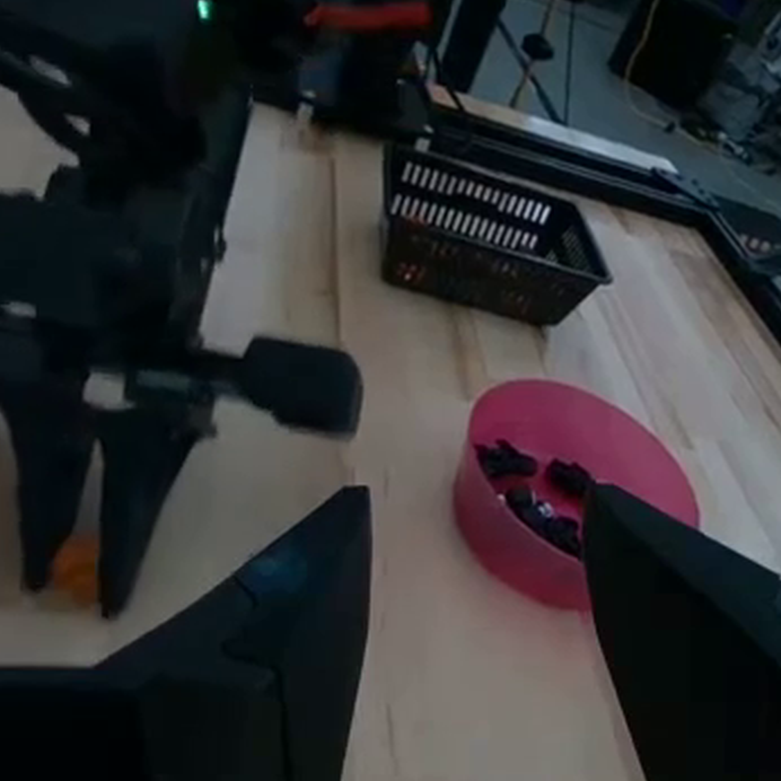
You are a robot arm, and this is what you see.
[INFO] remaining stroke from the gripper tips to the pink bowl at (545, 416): 26.7 cm
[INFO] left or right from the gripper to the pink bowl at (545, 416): right
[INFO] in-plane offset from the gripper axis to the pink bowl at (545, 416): right by 6.3 cm, down by 9.7 cm
